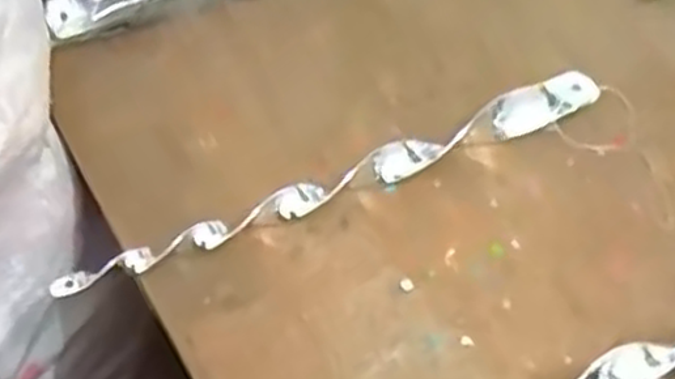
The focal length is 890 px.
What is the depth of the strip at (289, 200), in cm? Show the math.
Endpoints: (54, 297), (597, 83)
True size ≈ 28.7 cm
Apparent size = √((597 - 54)² + (297 - 83)²) = 584 px
Depth = focal length × true size / apparent size = 890 × 28.7 / 584 = 43.7 cm
